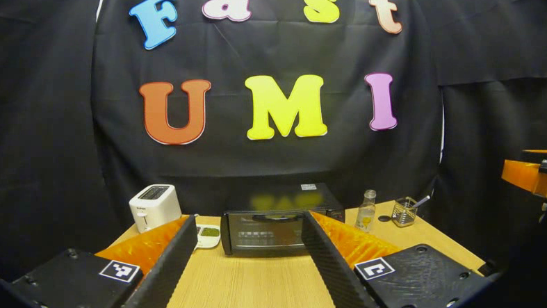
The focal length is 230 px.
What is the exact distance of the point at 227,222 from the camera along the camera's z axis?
1.807 feet

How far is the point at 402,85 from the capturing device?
0.900 metres

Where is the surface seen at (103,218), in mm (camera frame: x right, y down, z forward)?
(-725, 364, 732)

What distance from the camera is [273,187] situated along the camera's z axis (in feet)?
2.364

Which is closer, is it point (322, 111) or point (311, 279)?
point (311, 279)

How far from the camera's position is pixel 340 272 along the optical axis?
85 mm

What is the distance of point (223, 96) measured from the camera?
853 millimetres

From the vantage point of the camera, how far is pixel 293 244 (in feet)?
1.929

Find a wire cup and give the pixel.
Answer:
[404,211]

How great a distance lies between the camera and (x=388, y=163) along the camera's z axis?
95.5 centimetres

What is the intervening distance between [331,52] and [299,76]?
0.663ft

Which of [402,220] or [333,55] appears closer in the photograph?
[402,220]

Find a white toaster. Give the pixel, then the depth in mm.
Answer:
[154, 206], 609 mm

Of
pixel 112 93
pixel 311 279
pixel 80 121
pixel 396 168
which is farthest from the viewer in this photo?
pixel 396 168

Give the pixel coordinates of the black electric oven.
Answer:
[267, 230]

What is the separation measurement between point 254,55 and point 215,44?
0.591 ft

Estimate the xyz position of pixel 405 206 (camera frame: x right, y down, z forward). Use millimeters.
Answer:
(483, 233, 691)

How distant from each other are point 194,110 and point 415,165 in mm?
1096

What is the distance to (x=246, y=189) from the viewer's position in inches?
27.58

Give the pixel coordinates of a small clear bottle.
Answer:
(366, 211)

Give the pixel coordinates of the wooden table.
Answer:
(246,299)

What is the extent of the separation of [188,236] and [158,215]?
606mm
